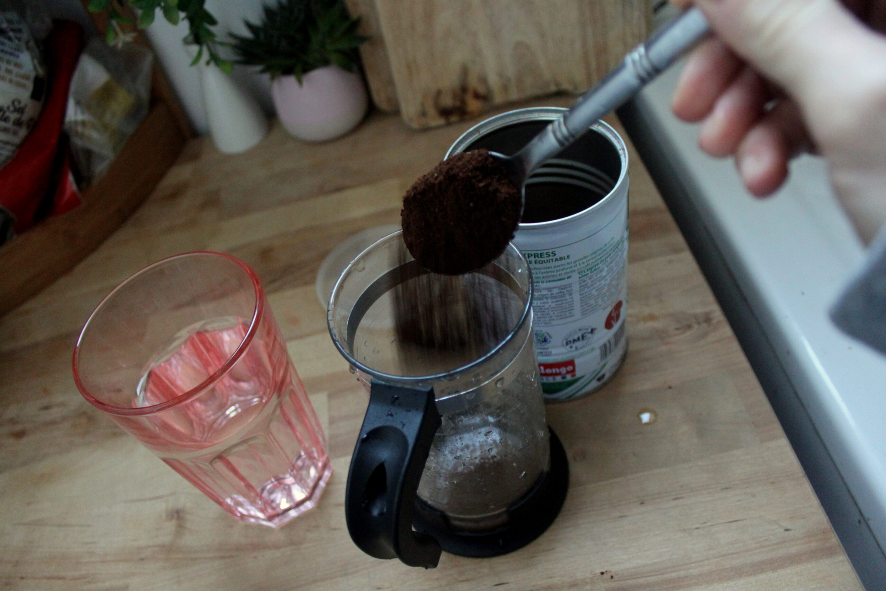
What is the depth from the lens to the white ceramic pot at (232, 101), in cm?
74.2
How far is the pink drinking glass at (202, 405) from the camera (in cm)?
44.3
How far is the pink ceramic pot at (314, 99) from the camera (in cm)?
71.4
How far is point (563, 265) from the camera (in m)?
0.416
